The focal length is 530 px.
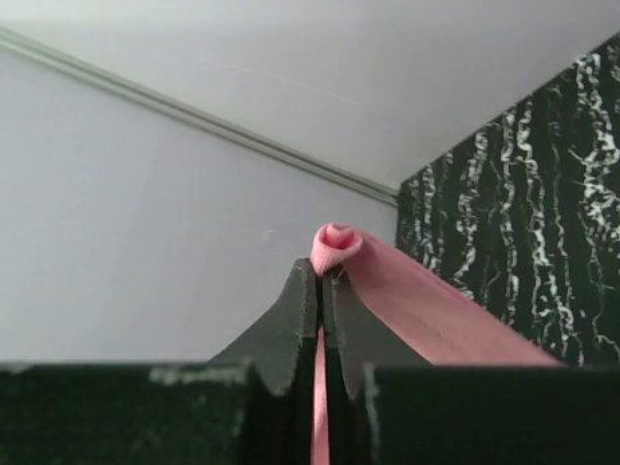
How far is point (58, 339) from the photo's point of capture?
33.87 inches

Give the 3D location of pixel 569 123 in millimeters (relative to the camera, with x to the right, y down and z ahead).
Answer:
(398, -166, 781)

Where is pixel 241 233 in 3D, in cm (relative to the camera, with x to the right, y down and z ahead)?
(-13.5, 0.2, 105.3)

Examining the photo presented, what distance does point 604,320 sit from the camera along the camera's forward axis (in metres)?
0.629

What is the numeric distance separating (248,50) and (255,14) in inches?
3.27

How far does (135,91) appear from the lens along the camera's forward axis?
1.027 m

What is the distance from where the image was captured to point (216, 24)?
2.787ft

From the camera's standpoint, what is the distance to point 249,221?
1070mm

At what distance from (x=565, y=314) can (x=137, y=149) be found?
0.794m

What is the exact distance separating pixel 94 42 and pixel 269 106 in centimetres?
33.4

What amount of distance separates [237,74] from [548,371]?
0.976 meters

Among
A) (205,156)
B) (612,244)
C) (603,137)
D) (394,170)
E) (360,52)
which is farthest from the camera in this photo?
(394,170)

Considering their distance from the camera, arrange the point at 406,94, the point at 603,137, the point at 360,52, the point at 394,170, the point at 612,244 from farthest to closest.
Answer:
the point at 394,170, the point at 406,94, the point at 360,52, the point at 603,137, the point at 612,244

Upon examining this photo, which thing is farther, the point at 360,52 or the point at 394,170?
the point at 394,170

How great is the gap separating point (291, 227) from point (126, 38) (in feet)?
1.565

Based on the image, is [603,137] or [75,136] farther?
[75,136]

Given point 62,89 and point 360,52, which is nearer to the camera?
point 360,52

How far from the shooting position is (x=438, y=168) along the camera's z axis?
1.083 m

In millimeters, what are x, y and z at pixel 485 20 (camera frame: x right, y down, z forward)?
(265, -319, 765)

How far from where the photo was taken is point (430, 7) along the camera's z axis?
759 millimetres

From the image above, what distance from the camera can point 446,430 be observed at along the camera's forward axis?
0.032 m

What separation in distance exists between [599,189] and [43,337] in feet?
2.826

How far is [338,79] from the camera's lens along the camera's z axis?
92.6 centimetres
